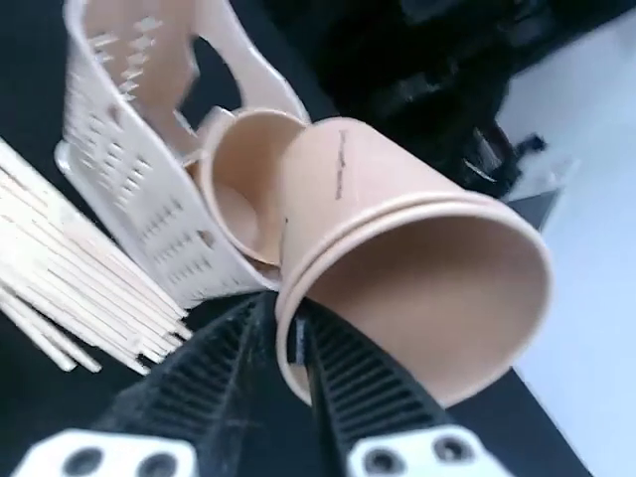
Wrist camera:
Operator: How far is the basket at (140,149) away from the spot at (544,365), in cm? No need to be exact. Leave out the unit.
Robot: 69
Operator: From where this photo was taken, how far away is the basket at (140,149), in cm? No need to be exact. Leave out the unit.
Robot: 20
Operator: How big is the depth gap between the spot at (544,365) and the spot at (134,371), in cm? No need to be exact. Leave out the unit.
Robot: 39
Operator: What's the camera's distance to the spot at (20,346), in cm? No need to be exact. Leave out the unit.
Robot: 28
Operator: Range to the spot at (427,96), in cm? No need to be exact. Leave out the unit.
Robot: 88
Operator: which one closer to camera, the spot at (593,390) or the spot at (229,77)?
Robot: spot at (229,77)
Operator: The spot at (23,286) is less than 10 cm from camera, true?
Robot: no
